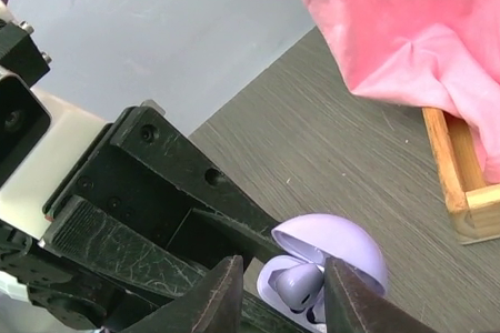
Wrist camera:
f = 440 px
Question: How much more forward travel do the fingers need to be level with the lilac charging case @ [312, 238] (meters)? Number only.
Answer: 0.009

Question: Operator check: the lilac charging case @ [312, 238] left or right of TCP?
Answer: right

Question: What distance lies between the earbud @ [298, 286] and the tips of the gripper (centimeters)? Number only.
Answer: 1.3

